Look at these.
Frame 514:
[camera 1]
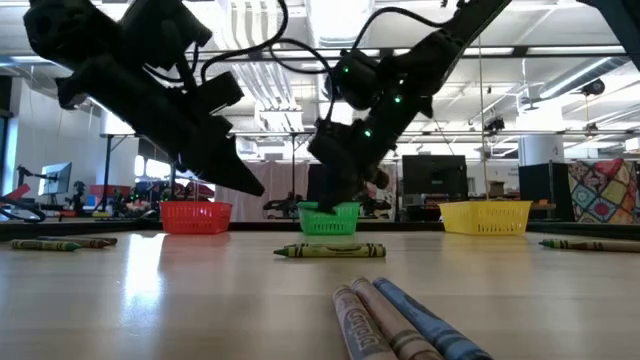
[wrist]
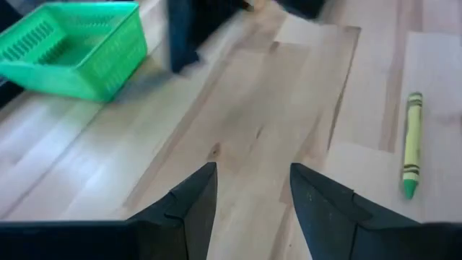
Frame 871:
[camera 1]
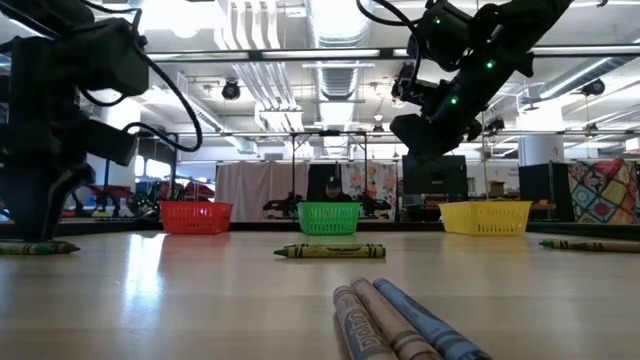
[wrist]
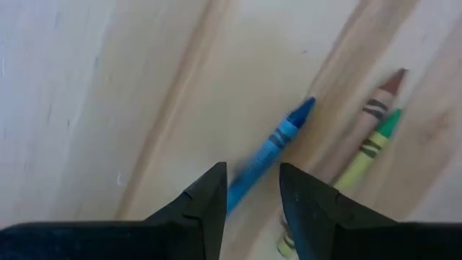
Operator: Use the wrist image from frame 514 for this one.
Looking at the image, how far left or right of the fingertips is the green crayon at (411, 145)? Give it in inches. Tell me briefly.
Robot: Maybe 4.6 inches to the right.
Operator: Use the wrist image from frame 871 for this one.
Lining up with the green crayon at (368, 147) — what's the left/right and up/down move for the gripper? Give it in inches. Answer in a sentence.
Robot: Shift it 2.1 inches to the right and 0.4 inches up.
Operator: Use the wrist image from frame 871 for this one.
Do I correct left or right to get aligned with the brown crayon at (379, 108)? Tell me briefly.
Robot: Right, I think.
